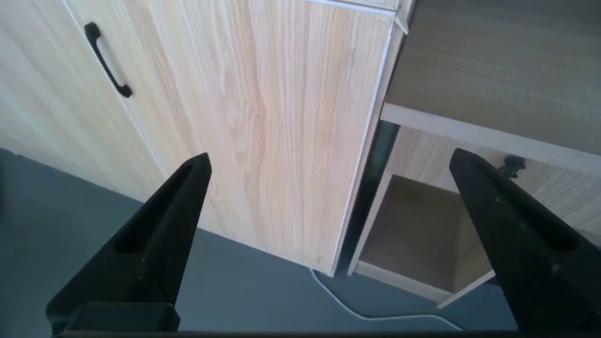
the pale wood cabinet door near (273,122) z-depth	17 inches.
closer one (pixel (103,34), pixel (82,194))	Pixel (103,34).
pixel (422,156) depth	17 inches.
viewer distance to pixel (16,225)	40 inches.
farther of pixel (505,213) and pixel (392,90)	Pixel (392,90).
